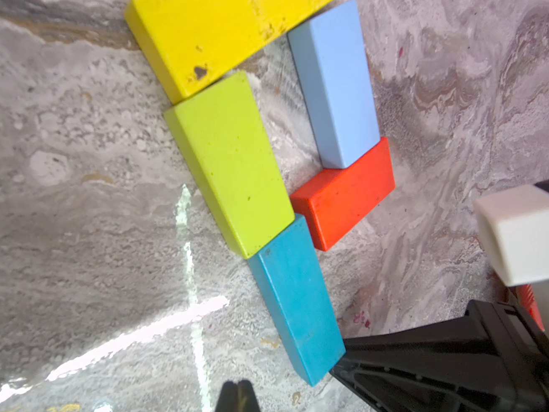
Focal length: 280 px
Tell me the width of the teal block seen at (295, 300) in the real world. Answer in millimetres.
31 mm

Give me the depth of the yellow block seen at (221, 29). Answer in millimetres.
93 mm

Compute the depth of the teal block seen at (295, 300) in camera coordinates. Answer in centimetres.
13.6 cm

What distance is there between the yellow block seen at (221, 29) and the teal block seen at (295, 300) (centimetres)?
10.7 cm

